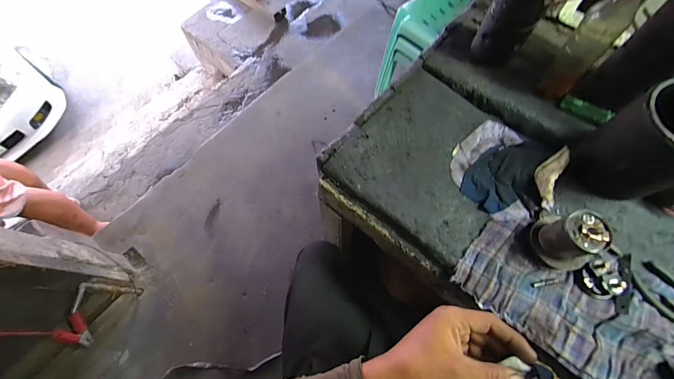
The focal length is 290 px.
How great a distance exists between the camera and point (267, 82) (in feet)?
6.866

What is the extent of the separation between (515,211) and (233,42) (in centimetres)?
247.8

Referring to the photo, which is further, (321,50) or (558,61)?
(321,50)

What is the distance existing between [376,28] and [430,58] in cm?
187.9

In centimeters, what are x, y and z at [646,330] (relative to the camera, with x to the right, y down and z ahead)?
(36.8, 16.8, 34.2)

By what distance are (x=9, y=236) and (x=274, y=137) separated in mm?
1031

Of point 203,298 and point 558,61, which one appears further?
point 203,298

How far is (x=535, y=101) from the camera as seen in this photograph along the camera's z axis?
506mm

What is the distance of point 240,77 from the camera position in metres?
2.152

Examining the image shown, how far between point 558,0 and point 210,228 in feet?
4.548

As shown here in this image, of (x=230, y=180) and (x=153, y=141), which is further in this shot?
(x=153, y=141)

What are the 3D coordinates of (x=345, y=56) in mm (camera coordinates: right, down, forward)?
(52, -834, 1803)

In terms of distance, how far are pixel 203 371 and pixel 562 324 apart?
118.8 cm

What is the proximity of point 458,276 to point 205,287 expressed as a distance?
3.752ft

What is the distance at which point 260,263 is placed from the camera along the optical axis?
1.268 metres

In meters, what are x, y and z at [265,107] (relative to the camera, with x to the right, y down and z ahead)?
(-0.412, -0.476, 1.668)

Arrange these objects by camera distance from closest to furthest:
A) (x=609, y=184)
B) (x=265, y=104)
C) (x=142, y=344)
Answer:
(x=609, y=184)
(x=142, y=344)
(x=265, y=104)

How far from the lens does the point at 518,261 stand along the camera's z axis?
0.405m

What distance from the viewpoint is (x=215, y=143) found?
5.000 ft

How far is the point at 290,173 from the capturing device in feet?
4.762

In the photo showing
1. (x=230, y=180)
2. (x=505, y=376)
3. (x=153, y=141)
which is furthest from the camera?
(x=153, y=141)

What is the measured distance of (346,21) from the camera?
248.5 cm

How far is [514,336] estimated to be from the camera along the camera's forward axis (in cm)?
29.1
